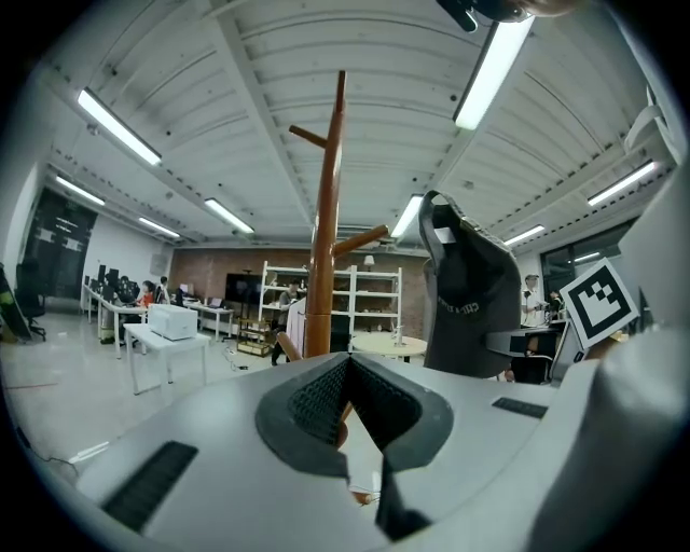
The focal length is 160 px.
Which is the more faraway one, the point at (392, 220) or the stand at (325, 238)? Answer: point at (392, 220)
How much distance lies between the stand at (325, 238) and the point at (450, 162), point to point? Use m. Digits only. Answer: 2.04
What depth would a depth sensor at the camera report for the cap at (469, 292)? Use m. Digits only. Answer: 0.20
Give the depth of the point at (450, 162) relative to the camera. Use m. Digits only. Answer: 1.39
What distance is the point at (215, 216) from the camera at? Use m. Digits only. Answer: 2.59
Find the depth of the point at (223, 358). Use m. Digits only. Answer: 2.39
Which is at less depth: the point at (313, 272) or the point at (246, 370)? Answer: point at (313, 272)
